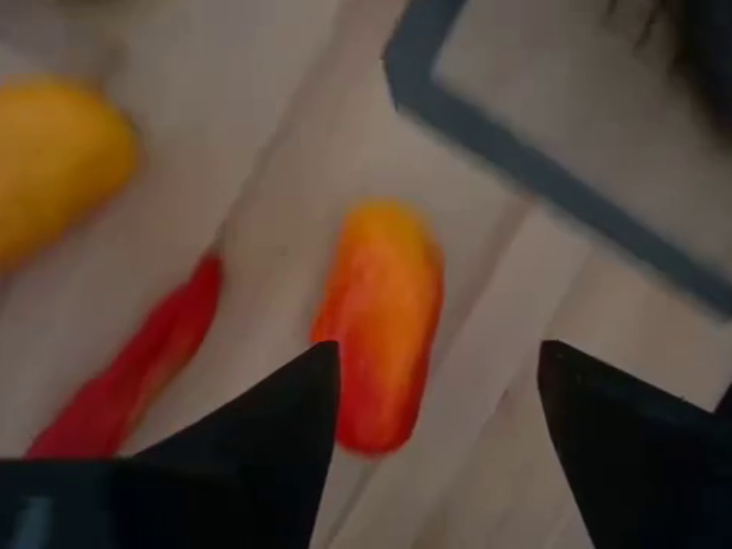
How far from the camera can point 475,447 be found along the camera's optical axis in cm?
29.9

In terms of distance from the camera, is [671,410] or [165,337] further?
[165,337]

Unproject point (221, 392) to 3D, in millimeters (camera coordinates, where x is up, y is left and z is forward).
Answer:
(-62, 76, 266)

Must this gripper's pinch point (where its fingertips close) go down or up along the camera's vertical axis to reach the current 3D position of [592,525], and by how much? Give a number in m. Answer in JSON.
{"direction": "down", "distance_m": 0.022}

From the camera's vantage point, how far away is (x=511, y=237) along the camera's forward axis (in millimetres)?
277

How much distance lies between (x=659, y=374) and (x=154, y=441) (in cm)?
31.1

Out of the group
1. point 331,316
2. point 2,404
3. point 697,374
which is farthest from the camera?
point 697,374

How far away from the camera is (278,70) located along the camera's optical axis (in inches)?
9.47

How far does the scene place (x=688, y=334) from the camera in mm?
312

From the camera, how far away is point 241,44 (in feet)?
0.774

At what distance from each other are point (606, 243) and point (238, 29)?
23.1 cm

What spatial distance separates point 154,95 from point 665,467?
0.804ft

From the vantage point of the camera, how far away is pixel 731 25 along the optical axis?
0.249 m

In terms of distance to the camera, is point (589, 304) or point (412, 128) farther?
point (589, 304)

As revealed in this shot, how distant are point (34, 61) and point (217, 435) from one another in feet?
0.761

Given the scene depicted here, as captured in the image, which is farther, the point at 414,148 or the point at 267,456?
the point at 414,148

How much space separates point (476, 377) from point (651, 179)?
0.524 ft

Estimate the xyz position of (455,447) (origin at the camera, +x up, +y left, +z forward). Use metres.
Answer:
(-0.106, -0.055, 0.297)

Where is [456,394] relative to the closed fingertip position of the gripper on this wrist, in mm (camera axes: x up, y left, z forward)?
(-51, -36, 182)

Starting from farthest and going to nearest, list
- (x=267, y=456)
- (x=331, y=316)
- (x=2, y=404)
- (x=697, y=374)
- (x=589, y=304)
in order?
(x=697, y=374) > (x=589, y=304) > (x=2, y=404) > (x=331, y=316) > (x=267, y=456)

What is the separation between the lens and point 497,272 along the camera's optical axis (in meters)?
0.280

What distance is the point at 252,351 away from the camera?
264mm

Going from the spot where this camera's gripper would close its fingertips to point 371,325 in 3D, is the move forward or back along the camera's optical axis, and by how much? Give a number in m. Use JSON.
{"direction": "forward", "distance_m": 0.107}

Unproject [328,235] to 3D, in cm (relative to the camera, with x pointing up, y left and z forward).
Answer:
(2.0, 1.9, 26.0)

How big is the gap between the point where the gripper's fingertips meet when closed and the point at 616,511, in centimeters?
4.4

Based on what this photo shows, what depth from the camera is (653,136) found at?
0.280 m

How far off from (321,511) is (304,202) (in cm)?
17.9
